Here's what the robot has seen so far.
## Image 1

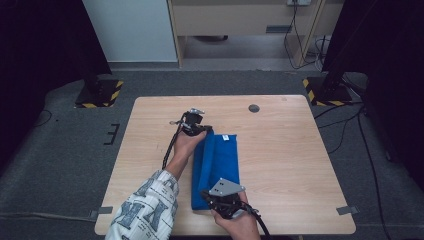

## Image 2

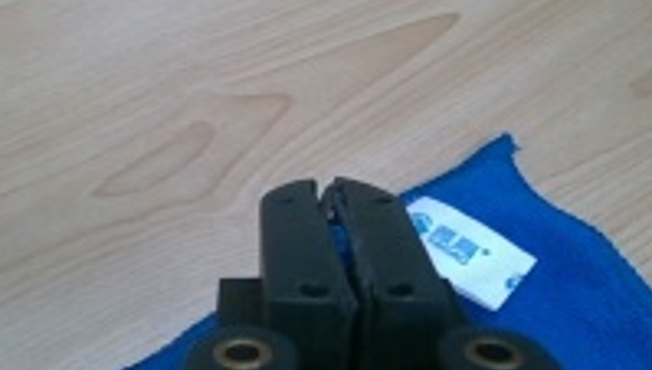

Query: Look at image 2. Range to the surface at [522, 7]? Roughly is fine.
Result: approx. 25 centimetres
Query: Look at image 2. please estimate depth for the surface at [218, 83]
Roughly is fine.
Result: approx. 20 centimetres
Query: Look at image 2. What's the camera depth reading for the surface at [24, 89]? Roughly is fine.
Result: approx. 18 centimetres
